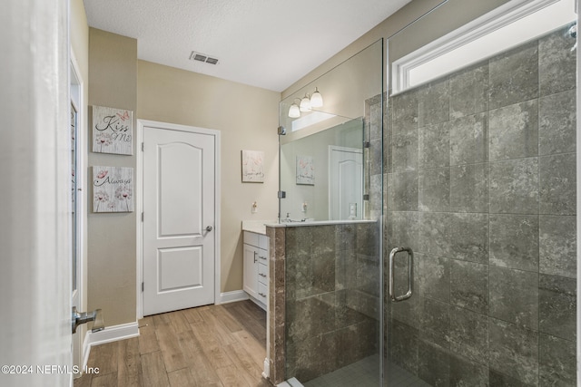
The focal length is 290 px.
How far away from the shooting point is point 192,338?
257 centimetres

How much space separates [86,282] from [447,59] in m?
3.17

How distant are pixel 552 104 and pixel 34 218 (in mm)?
1687

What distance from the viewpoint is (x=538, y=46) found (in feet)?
4.10

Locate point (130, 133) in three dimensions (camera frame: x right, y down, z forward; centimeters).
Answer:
(-149, -56, 266)

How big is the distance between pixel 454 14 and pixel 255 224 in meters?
2.91

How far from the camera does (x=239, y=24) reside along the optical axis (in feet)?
8.31

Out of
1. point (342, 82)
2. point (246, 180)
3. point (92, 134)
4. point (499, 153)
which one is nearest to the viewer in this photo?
point (499, 153)

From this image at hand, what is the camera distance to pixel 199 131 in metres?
3.41

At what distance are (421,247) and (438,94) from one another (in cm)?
90

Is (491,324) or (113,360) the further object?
(113,360)

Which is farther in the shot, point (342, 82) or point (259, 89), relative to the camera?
point (259, 89)

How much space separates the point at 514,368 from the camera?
4.48 ft

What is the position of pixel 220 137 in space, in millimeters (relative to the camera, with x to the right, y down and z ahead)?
(-872, -697, 3553)

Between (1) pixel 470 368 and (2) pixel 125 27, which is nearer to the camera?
(1) pixel 470 368

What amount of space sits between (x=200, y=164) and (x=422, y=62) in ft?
8.31

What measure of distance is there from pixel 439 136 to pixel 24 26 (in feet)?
5.83

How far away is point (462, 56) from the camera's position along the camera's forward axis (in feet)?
5.30

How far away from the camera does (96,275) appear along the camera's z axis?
2.51 metres

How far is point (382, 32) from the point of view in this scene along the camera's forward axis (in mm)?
2500

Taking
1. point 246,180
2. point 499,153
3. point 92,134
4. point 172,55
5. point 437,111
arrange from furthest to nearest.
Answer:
point 246,180 > point 172,55 > point 92,134 > point 437,111 > point 499,153

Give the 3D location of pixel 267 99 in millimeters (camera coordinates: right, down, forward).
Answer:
(-319, -1301, 3951)

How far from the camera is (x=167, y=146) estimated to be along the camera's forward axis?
3.23m
